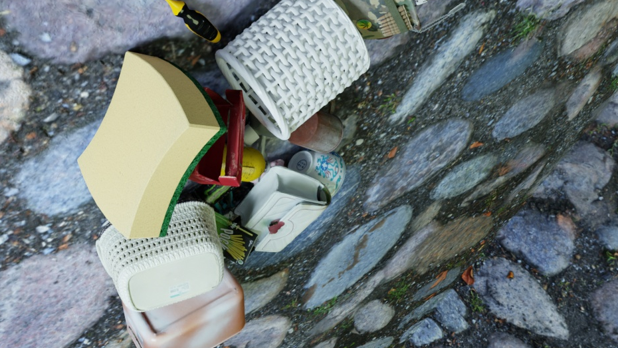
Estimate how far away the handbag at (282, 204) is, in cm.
132.3
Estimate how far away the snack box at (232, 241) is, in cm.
132.1
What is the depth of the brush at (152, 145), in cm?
96.2
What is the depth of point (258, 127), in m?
1.19
